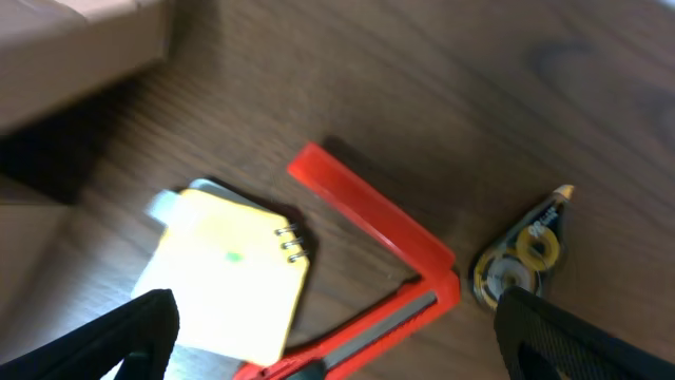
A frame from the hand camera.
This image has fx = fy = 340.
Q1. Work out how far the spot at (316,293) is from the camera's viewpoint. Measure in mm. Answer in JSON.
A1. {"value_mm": 211}

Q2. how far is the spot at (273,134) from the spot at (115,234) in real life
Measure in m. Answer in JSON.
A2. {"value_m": 0.112}

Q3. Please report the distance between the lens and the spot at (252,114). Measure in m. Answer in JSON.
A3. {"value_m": 0.216}

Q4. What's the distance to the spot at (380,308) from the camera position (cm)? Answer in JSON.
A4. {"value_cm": 20.8}

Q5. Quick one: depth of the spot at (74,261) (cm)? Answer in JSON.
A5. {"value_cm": 19.9}

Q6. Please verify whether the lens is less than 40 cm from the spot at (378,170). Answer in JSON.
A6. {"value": true}

